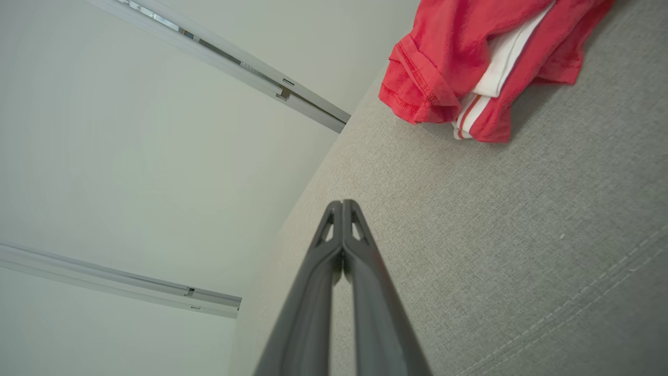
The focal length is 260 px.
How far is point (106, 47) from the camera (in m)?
0.654
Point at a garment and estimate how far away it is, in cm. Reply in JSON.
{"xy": [469, 58], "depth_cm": 19.5}
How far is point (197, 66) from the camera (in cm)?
71.4
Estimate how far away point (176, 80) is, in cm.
72.4
